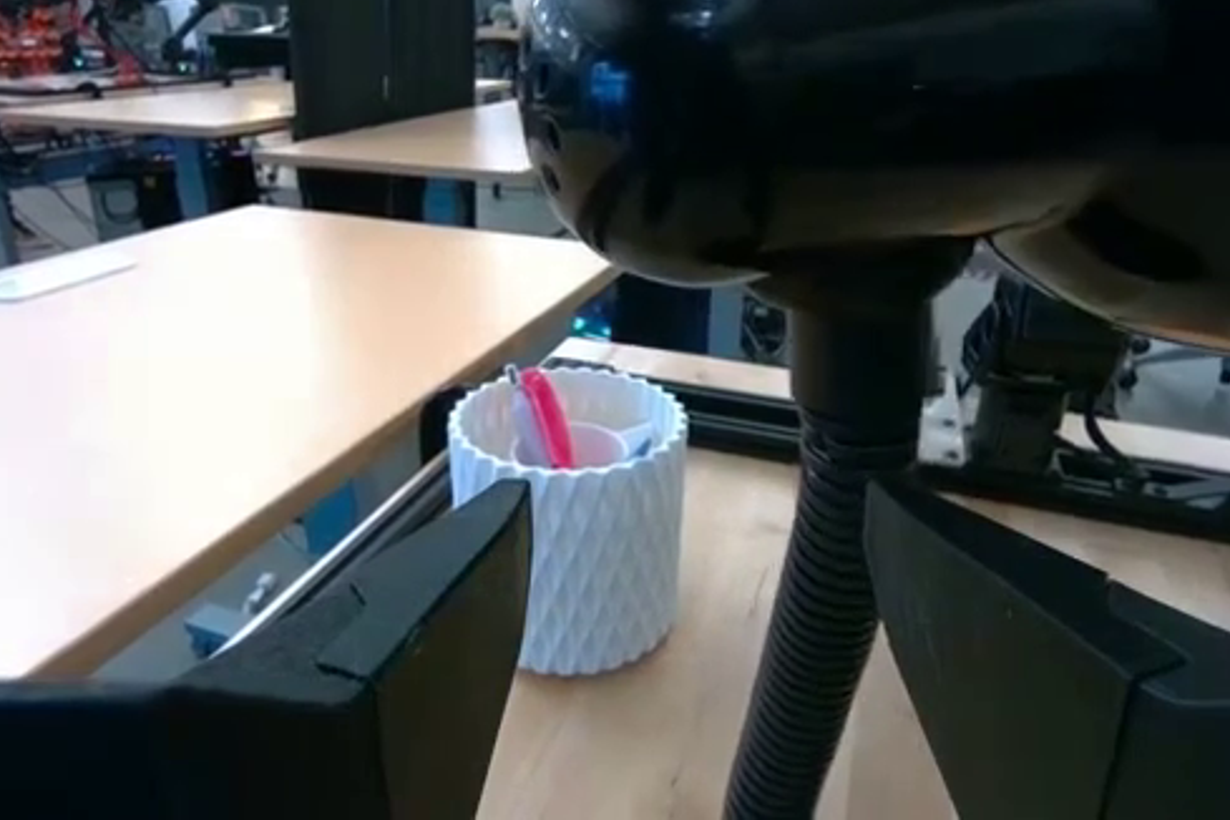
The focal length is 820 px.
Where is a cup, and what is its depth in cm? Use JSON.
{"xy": [607, 504], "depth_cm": 35.6}
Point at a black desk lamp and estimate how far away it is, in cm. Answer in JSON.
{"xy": [841, 91], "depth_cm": 8.7}
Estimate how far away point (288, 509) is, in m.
0.573
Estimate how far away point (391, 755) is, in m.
0.059
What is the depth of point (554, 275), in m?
1.060
